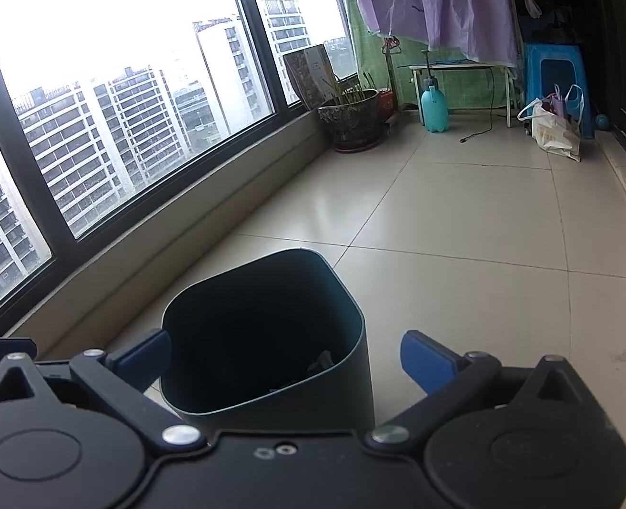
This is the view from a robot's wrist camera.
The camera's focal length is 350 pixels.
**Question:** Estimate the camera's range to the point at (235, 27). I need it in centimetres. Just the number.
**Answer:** 136.9

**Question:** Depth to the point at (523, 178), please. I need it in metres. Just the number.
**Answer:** 1.077

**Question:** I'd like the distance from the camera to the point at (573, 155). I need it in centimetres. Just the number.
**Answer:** 113.5

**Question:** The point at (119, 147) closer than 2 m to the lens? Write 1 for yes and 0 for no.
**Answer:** 1

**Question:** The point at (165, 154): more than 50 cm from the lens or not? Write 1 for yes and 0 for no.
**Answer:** 1

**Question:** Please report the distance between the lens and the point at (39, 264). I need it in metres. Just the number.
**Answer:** 0.726

